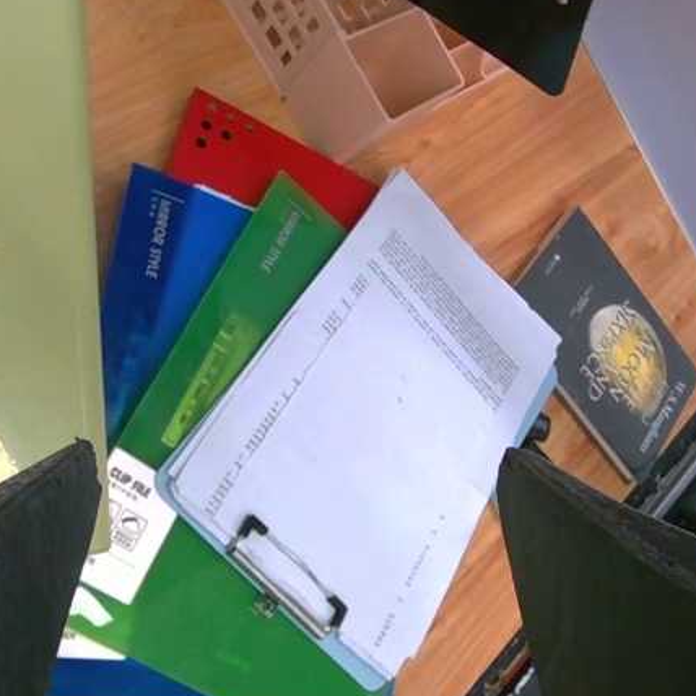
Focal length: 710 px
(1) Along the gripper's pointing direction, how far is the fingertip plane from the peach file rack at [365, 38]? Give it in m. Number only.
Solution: 0.406
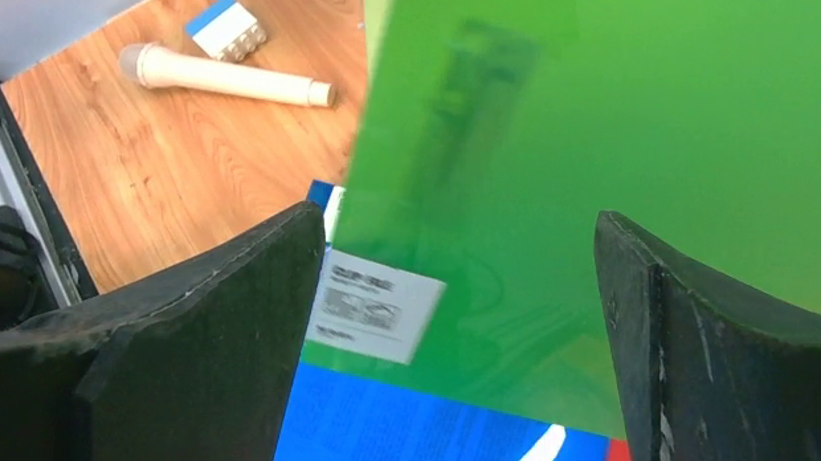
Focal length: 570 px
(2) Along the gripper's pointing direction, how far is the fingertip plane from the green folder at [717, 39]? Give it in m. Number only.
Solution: 0.064
